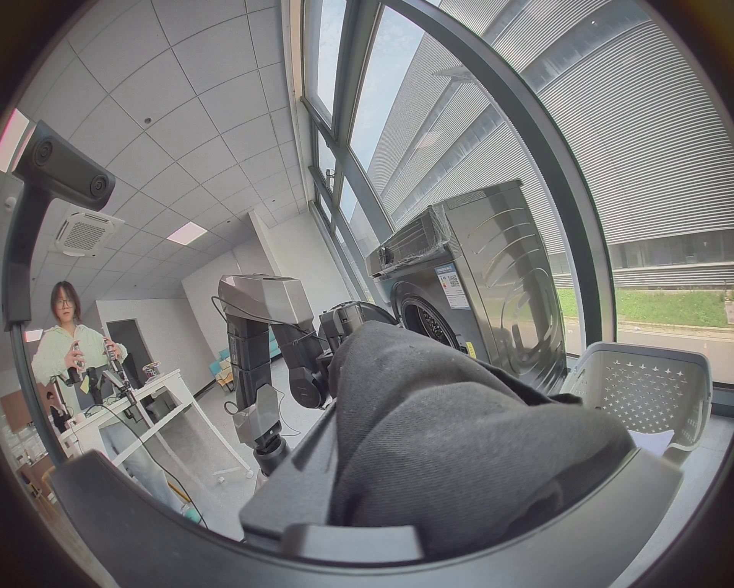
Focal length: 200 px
how much deeper in the frame is the spot at (247,165) than the spot at (342,140)
[feet] Answer in a sentence. -> I'd say 2.4 feet.
Which is farther away in this picture, the spot at (262,175) or the spot at (489,294)? Answer in a sentence. -> My answer is the spot at (262,175).
Checking: how far is the spot at (521,209) from my camera right now, in feet? Tell me briefly. -> Roughly 1.6 feet.
Hey, which is nearer the camera, the spot at (197,310) or the spot at (289,133)? Answer in a sentence. -> Pretty sure it's the spot at (289,133).
How far apart are the spot at (489,294) and the spot at (521,209) in real space, point to point, in feet? Answer in a sentence. -> It's about 1.0 feet.
How far would I have to move to get from the spot at (342,140) to the spot at (289,133) in a straight line, in feet? Answer in a sentence. -> They're about 4.3 feet apart.
